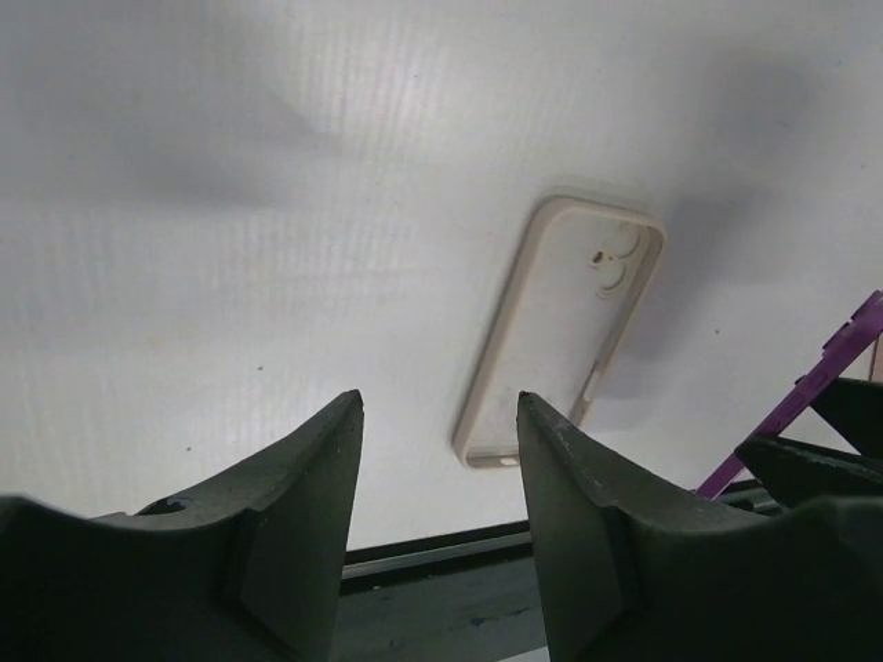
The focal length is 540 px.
How far forward of the tool tip is the phone case @ (573, 311), along the tool axis (centimeters)?
Still 10 centimetres.
Lateral shift needed to align the end effector with the phone case @ (573, 311) (centimeters)?
That's 7 centimetres to the right.
